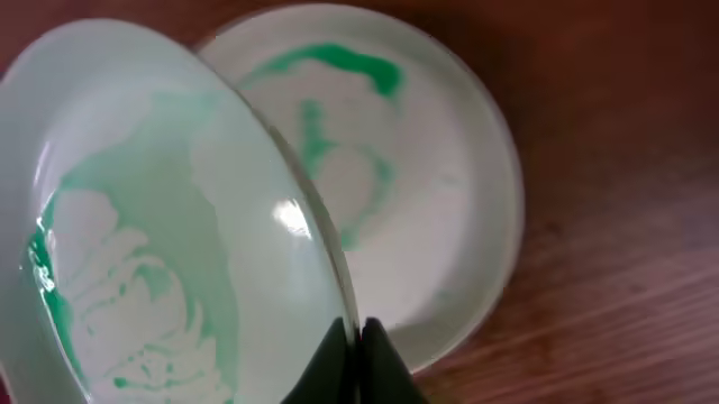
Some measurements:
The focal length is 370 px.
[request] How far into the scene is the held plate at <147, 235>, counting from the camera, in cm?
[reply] Estimated at 14.5 cm.
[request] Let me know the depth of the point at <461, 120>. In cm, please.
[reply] It's roughly 18.1 cm from the lens.
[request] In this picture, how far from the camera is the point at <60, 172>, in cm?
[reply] It's about 15.2 cm away.
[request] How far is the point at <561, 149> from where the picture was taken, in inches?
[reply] Estimated at 6.9 in.
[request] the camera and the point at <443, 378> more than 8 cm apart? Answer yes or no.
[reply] Yes.
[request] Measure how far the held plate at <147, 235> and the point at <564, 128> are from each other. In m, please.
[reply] It comes to 0.192 m.
